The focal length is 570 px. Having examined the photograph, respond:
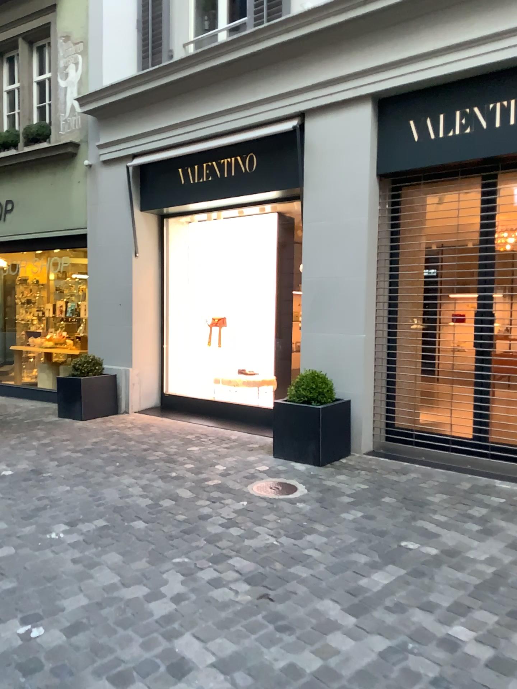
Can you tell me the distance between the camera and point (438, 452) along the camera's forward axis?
15.7ft

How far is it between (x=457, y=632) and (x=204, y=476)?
2434mm

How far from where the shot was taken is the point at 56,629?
2.33m

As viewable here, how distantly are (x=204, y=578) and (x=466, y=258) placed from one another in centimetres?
331

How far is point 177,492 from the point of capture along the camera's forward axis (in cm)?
402

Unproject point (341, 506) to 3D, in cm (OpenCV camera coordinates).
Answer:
(55, 111, 374)

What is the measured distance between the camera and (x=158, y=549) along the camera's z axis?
3080 mm

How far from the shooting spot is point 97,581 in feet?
8.95

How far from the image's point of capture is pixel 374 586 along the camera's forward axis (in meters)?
2.66

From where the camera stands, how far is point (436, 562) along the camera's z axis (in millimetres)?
2904

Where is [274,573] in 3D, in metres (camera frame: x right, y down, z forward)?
(0.08, 1.16, 2.80)

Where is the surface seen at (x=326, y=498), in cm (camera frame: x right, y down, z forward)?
(47, 110, 389)

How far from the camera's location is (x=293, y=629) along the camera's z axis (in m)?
2.33

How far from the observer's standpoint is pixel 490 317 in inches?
178

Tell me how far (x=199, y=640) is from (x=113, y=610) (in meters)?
0.45

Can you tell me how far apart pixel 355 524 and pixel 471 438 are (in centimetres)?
179
